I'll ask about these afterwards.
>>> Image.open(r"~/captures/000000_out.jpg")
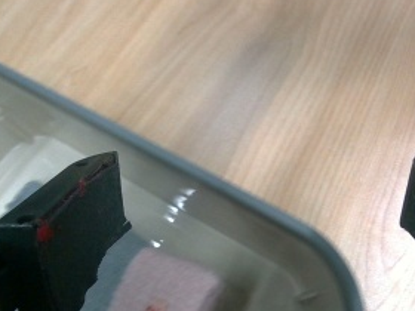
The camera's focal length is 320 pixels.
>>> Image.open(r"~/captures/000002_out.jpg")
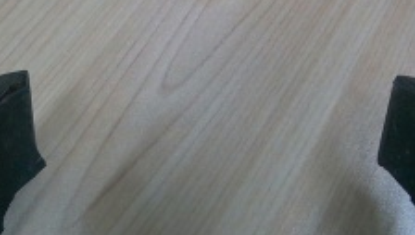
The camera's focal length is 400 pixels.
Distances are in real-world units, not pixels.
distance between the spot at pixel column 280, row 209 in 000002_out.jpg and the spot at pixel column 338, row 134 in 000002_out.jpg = 0.03 metres
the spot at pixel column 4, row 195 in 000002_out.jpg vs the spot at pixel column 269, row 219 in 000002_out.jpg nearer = The spot at pixel column 4, row 195 in 000002_out.jpg
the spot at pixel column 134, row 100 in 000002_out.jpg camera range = 0.13 metres
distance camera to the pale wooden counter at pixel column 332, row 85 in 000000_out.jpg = 0.25 metres
